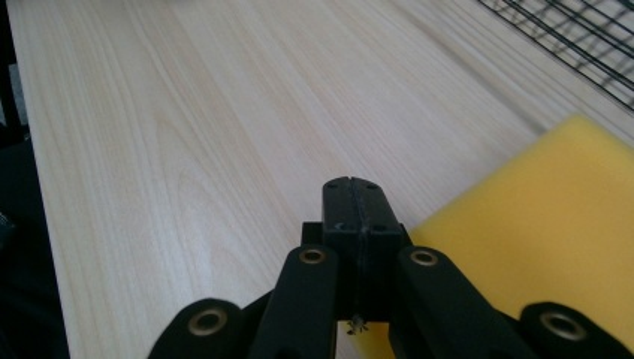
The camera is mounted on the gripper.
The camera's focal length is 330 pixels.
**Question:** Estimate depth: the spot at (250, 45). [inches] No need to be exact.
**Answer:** 8 in.

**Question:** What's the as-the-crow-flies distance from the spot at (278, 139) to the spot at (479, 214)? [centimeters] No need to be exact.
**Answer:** 9 cm.

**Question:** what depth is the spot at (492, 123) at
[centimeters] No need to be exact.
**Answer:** 15 cm.

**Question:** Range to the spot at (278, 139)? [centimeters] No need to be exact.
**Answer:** 16 cm.

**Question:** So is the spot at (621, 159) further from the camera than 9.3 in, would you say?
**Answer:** No.

